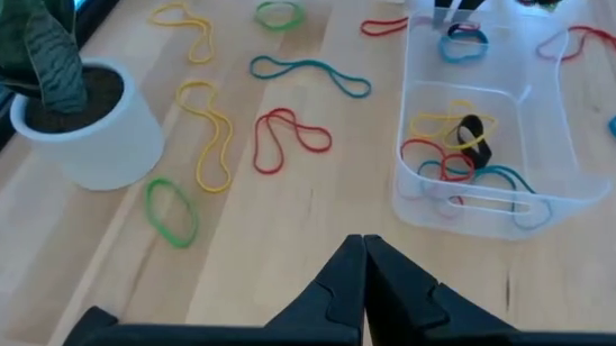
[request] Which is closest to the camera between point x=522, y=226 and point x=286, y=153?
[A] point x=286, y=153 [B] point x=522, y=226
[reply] B
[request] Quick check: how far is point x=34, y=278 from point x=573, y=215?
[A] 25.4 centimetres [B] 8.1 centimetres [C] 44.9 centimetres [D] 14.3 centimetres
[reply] C
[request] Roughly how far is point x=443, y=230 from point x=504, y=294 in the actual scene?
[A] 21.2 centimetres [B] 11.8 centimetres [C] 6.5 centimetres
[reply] C
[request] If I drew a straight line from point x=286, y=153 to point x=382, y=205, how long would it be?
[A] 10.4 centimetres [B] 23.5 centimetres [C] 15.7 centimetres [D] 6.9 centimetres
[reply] A
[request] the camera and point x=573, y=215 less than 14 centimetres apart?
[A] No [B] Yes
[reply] A
